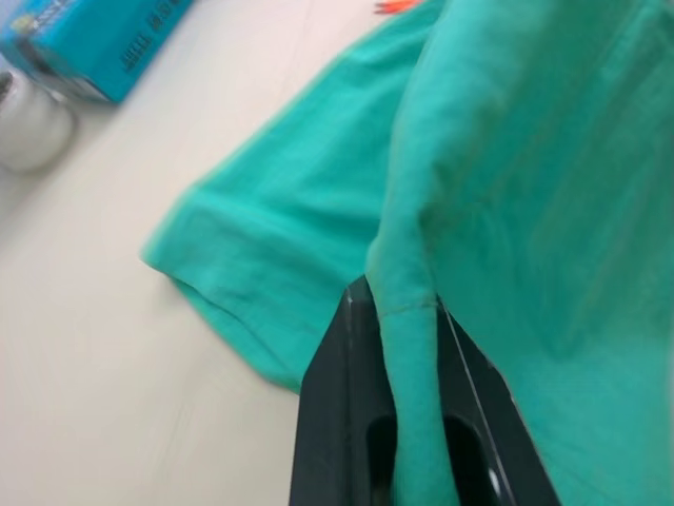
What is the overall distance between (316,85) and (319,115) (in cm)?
2.4

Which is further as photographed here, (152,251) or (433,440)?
(152,251)

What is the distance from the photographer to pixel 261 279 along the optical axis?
17.0 centimetres

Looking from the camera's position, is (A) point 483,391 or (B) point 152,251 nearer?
(A) point 483,391

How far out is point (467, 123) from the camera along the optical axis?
0.079m

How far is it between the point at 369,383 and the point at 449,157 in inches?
1.67

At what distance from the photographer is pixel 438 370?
0.061 metres

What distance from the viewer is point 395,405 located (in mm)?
59

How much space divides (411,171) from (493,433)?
44mm

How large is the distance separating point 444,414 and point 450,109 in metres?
0.055

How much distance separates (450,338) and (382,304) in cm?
1.2

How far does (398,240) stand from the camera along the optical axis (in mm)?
71

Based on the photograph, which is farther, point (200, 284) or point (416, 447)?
point (200, 284)

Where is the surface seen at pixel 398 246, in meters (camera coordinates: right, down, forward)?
(0.011, -0.001, 0.071)

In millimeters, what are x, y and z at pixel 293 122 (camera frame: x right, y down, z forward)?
(-22, -67, 214)

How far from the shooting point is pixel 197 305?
7.19 inches

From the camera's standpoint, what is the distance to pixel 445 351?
2.48 inches

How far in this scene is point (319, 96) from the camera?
218mm

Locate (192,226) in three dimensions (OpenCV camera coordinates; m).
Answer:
(-0.067, -0.012, 0.192)

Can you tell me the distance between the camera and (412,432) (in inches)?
2.31
